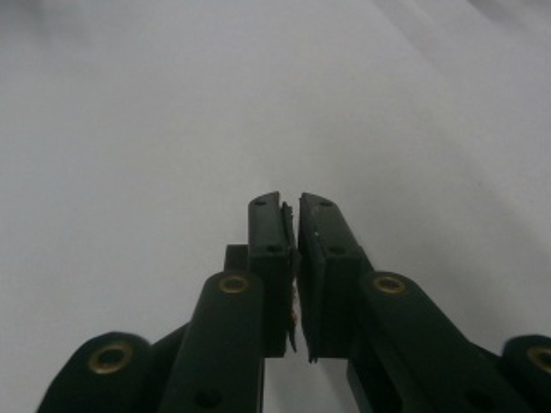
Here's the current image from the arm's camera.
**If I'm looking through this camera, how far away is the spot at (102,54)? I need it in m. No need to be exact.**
From the lens, the spot at (102,54) is about 0.19 metres away.

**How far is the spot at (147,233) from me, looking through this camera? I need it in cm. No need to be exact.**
In this image, the depth of the spot at (147,233) is roughly 14 centimetres.

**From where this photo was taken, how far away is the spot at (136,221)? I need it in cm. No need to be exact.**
Looking through the camera, the spot at (136,221) is about 15 centimetres away.

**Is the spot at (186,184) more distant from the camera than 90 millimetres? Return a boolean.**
true

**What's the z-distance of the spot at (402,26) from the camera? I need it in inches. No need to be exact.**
The spot at (402,26) lies at roughly 7 inches from the camera.

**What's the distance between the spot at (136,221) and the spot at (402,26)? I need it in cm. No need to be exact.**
The estimated distance from the spot at (402,26) to the spot at (136,221) is 16 centimetres.

